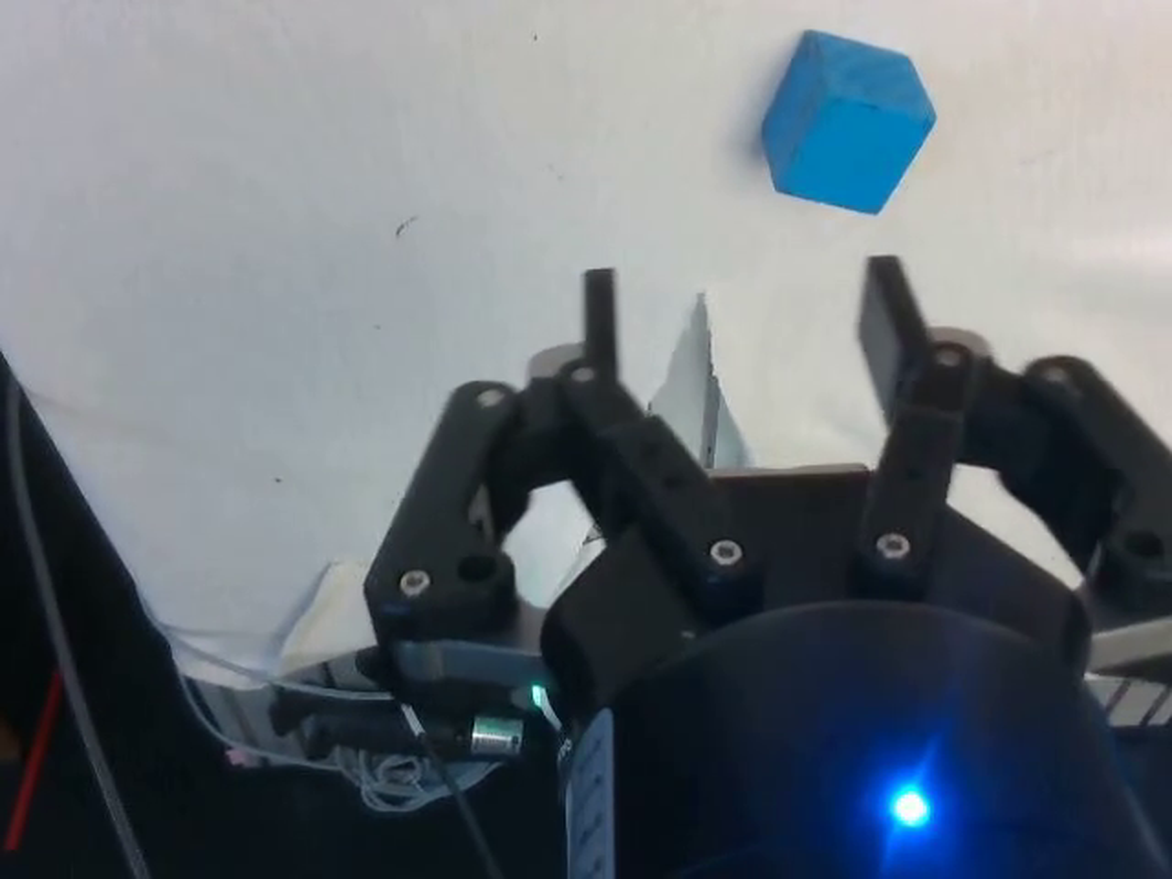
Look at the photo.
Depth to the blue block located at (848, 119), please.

44.6 cm from the camera.

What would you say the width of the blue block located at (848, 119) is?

roughly 7.1 cm

